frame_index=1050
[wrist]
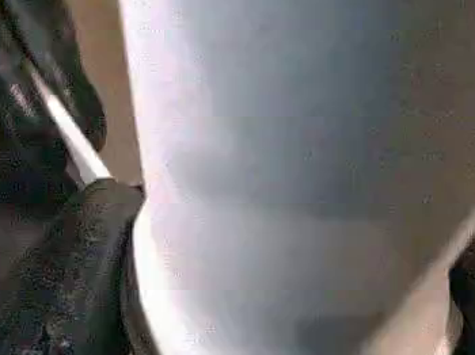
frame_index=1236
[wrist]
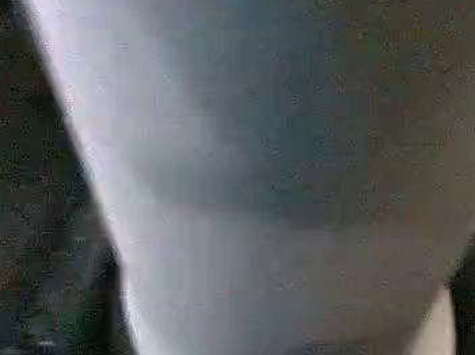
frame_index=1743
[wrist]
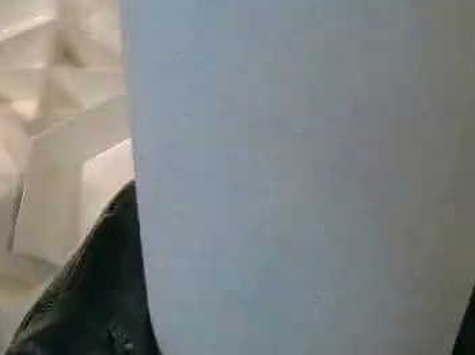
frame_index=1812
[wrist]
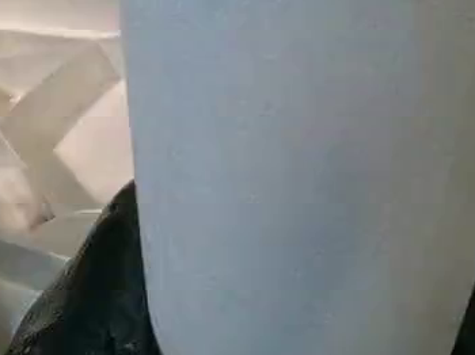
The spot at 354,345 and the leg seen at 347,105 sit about 2.9 centimetres from each other.
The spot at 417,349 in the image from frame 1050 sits 7.6 centimetres from the camera.
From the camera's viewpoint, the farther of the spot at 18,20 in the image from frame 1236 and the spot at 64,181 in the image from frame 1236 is the spot at 18,20 in the image from frame 1236.
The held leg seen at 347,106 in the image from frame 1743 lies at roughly 4.7 centimetres from the camera.
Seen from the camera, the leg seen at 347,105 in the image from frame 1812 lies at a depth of 4.8 centimetres.
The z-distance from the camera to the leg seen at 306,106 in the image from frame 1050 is 4.5 centimetres.
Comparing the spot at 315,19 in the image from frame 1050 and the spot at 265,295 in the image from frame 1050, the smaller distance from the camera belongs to the spot at 315,19 in the image from frame 1050.
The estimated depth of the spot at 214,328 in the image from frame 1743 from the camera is 6.3 centimetres.
